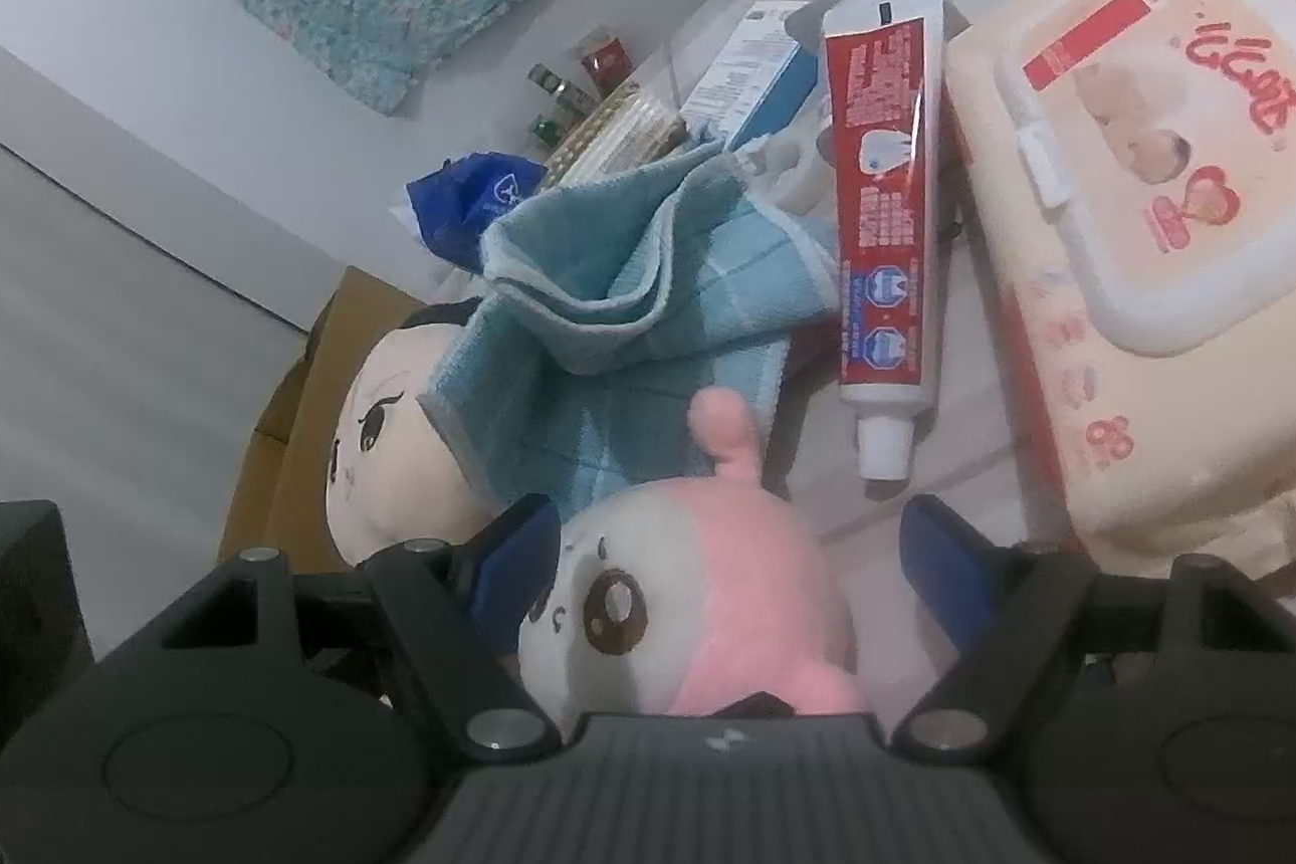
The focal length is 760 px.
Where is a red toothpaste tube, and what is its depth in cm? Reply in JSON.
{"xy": [880, 210], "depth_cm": 20.2}
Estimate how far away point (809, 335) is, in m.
0.236
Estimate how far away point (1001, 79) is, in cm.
18.0
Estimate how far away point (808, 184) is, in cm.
28.1
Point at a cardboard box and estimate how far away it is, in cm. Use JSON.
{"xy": [303, 402], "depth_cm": 40.3}
